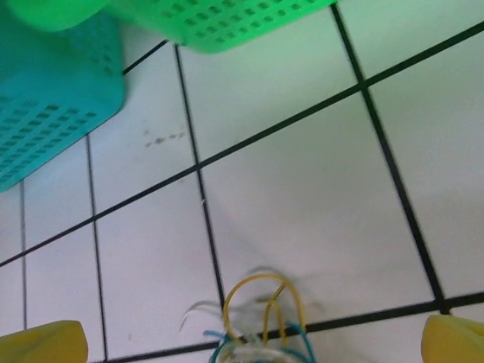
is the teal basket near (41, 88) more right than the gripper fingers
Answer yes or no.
no
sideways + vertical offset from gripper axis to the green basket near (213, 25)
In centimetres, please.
left: 1.9 centimetres and up: 8.0 centimetres
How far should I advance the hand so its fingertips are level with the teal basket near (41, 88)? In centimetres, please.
roughly 12.9 centimetres
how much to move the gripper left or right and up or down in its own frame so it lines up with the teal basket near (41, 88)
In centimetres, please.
left: 11.4 centimetres and up: 5.0 centimetres
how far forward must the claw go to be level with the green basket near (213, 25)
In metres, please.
roughly 0.131 metres
